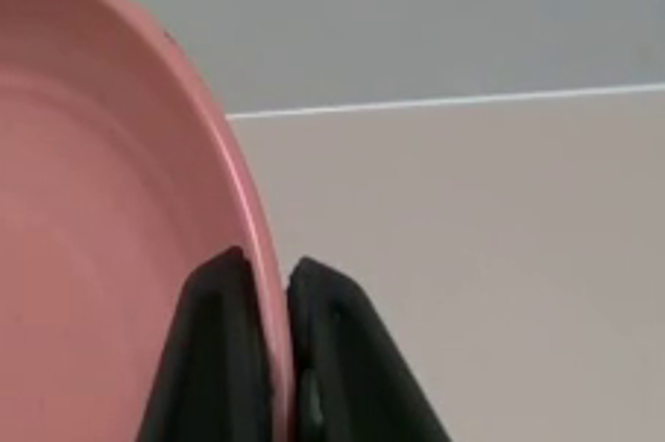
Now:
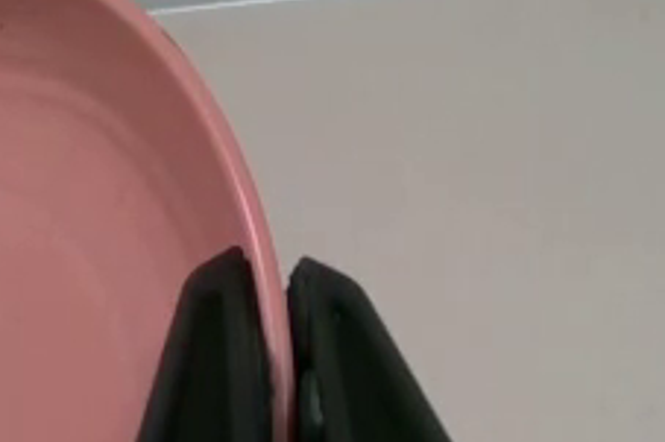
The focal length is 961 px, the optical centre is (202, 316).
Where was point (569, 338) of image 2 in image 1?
out of view
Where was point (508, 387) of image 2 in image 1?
out of view
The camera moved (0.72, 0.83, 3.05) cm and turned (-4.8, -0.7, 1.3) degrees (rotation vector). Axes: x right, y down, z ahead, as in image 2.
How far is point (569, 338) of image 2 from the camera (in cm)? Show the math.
In image 1: out of view, so can't triangulate
Depth ~ 40.5 cm
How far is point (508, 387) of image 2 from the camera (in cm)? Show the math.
In image 1: out of view, so can't triangulate
Depth ~ 39.5 cm
